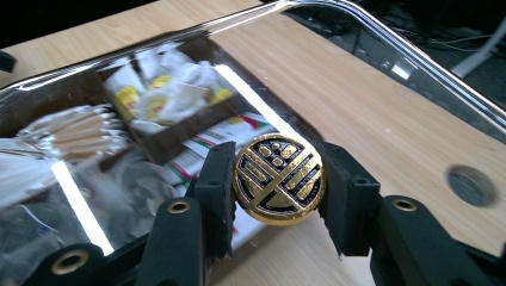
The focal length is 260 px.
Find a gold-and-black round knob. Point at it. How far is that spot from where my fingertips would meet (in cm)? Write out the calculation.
Where the fingertips would meet: pixel (273, 158), depth ≈ 11.2 cm
Gold-and-black round knob: pixel (279, 180), depth ≈ 8.8 cm
Forward = object depth - fingertip depth = 8.8 - 11.2 = -2.4 cm
Right of the fingertips ≈ 0.0 cm
Down from the fingertips ≈ 0.6 cm
Total distance = √(forward² + right² + down²) = √((-2.4)² + 0.0² + 0.6²) = 2.5 cm
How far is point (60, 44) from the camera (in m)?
0.394
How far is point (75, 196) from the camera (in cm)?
19.1
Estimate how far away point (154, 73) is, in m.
0.292
